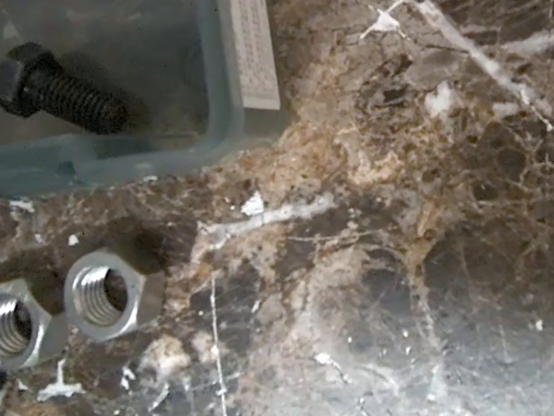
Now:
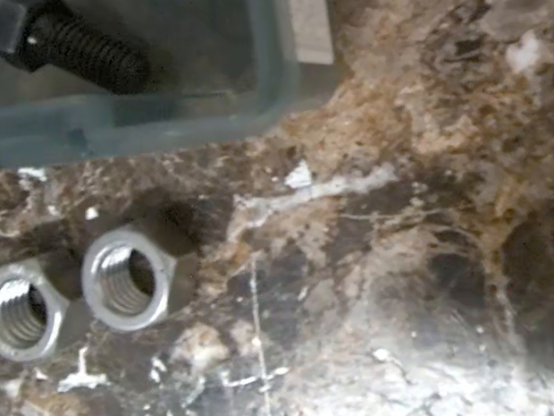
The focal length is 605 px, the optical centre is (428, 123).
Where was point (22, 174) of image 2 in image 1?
[13, 207]
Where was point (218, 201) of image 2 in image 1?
[184, 227]
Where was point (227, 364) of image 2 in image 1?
[188, 371]
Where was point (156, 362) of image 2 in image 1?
[126, 371]
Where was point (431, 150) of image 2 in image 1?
[364, 181]
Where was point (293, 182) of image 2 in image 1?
[248, 210]
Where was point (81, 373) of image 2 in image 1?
[59, 383]
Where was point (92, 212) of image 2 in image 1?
[73, 239]
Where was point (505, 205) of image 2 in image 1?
[425, 226]
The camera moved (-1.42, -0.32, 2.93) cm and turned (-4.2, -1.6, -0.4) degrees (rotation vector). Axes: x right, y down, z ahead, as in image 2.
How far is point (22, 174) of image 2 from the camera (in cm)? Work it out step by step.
In image 1: (13, 207)
Lens distortion: small, but non-square pixels can throw off triangulation
Estimated depth ≈ 16.2 cm
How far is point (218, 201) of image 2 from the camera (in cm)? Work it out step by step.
In image 1: (184, 227)
Lens distortion: small, but non-square pixels can throw off triangulation
Estimated depth ≈ 15.4 cm
